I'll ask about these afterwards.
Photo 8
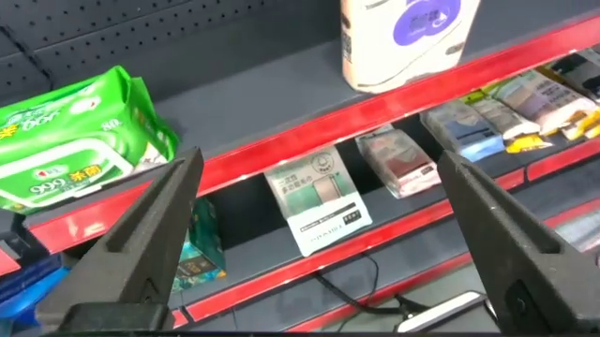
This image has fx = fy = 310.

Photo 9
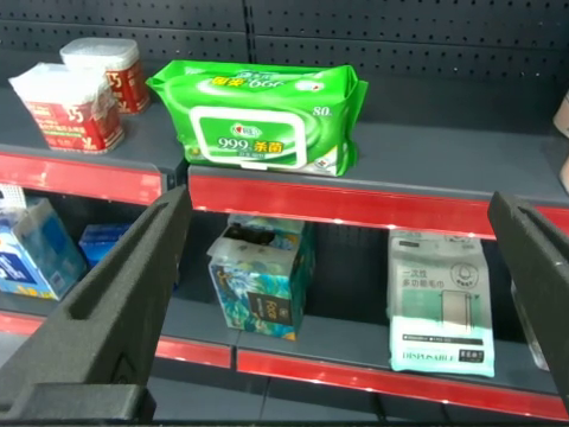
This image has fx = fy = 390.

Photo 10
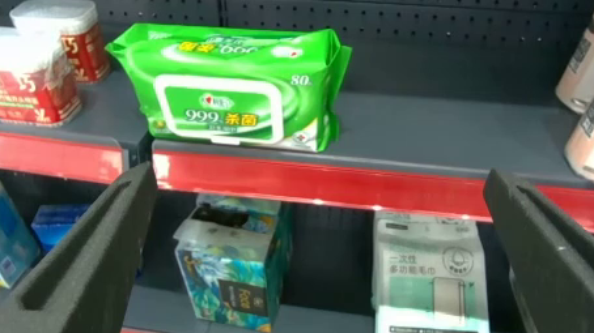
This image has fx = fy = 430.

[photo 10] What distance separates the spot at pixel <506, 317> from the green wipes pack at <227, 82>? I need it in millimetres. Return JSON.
{"result_mm": 651}
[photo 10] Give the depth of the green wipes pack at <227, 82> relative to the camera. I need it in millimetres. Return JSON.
{"result_mm": 366}
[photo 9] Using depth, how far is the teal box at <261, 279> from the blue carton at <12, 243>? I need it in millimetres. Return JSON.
{"result_mm": 419}
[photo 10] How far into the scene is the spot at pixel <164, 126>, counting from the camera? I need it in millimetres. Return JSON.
{"result_mm": 415}
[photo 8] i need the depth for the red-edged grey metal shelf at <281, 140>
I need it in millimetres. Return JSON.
{"result_mm": 370}
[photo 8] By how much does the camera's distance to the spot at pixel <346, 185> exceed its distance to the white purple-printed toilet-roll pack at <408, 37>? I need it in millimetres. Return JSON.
{"result_mm": 343}
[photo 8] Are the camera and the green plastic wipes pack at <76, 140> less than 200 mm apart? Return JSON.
{"result": false}
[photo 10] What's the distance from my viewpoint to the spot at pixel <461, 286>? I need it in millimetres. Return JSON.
{"result_mm": 660}
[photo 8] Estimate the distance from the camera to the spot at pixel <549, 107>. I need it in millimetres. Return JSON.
{"result_mm": 774}
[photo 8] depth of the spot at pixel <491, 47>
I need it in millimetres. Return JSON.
{"result_mm": 394}
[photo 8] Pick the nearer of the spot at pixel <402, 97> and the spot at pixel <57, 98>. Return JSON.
{"result": "spot at pixel <57, 98>"}
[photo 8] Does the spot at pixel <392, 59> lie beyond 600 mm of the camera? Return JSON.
{"result": false}
